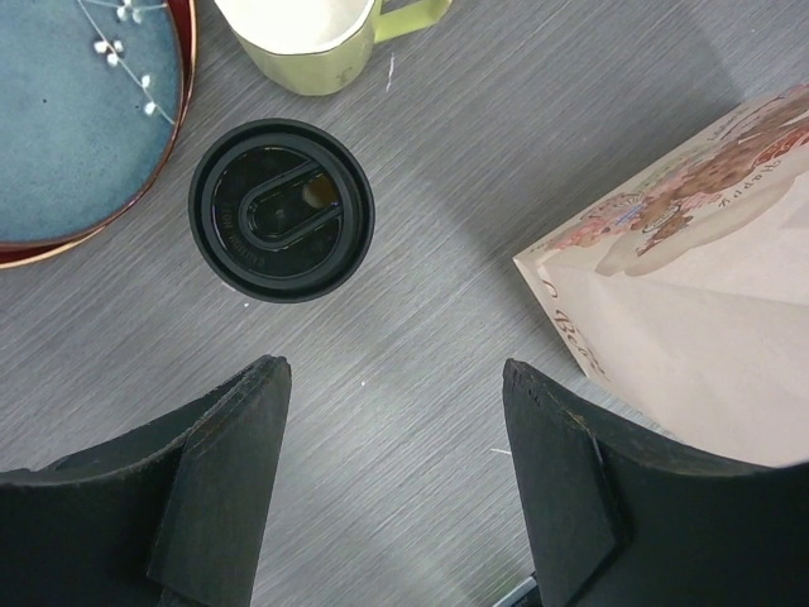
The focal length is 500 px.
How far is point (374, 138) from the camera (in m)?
0.346
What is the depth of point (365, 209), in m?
0.246
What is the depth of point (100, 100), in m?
0.311
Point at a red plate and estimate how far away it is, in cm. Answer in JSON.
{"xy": [188, 36], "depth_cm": 29.9}
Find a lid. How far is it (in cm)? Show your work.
Location: (281, 210)
Opposite edges: (188, 211), (373, 211)
Size in pixels = 373 - 188 = 185 px
Physical size: about 8.7 cm
Distance = focal length * physical size / size in pixels = 500 * 8.7 / 185 = 23.5 cm
